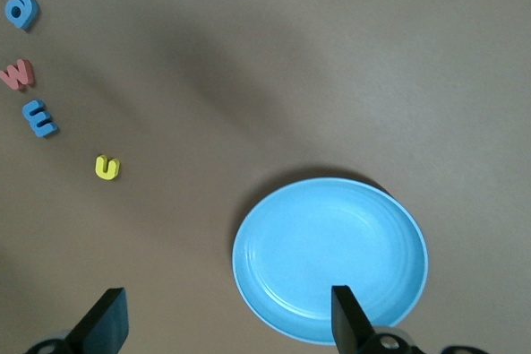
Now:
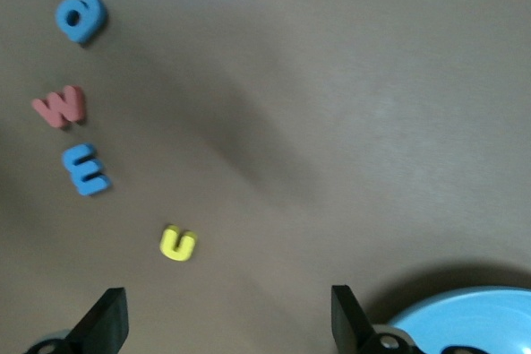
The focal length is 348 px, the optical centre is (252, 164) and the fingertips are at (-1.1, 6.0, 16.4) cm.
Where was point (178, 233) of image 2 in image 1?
[106, 160]
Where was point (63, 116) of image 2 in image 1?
[19, 81]
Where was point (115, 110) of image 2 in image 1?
[53, 75]
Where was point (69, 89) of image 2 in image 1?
[21, 62]
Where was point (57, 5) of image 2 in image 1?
[4, 3]
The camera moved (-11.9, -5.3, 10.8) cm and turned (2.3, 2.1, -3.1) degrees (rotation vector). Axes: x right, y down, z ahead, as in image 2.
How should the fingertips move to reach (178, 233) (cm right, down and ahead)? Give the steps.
Same point in image 1: (106, 160)
Lens distortion: small
With the camera's turn undone = (106, 160) rotated by (-2.3, -2.1, 3.1) degrees = (91, 166)
Disparity in x = 91 - 178 = -87 px
Pixels from centre = 91 - 252 = -161 px
Depth = (focal length * move right - pixels from centre * move ahead) / disparity = (348 * (-11.9) - (-161) * 10.8) / (-87) = (-4141.2 - (-1738.8)) / (-87) = -2402.4 / (-87) = 27.6 cm
Right of the camera = (x - centre x) * depth / focal length = (178 - 252) * 27.6 / 348 = -5.9 cm
Down from the camera = (y - centre y) * depth / focal length = (233 - 164) * 27.6 / 348 = 5.5 cm
From the fingertips = (right, down, depth) - fingertips = (-5.9, 5.5, 27.6) - (-1.1, 6.0, 16.4) = (-4.8, -0.5, 11.2) cm
Between the fingers? no
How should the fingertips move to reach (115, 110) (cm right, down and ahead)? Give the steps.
Same point in image 1: (53, 75)
Lens distortion: small
With the camera's turn undone = (53, 75) rotated by (-2.3, -2.1, 3.1) degrees = (43, 77)
Disparity in x = 43 - 115 = -72 px
Pixels from centre = 43 - 252 = -209 px
Depth = (focal length * move right - pixels from centre * move ahead) / disparity = (348 * (-11.9) - (-209) * 10.8) / (-72) = (-4141.2 - (-2257.2)) / (-72) = -1884 / (-72) = 26.2 cm
Right of the camera = (x - centre x) * depth / focal length = (115 - 252) * 26.2 / 348 = -10.3 cm
Down from the camera = (y - centre y) * depth / focal length = (110 - 164) * 26.2 / 348 = -4.1 cm
From the fingertips = (right, down, depth) - fingertips = (-10.3, -4.1, 26.2) - (-1.1, 6.0, 16.4) = (-9.2, -10.1, 9.8) cm
Between the fingers? no
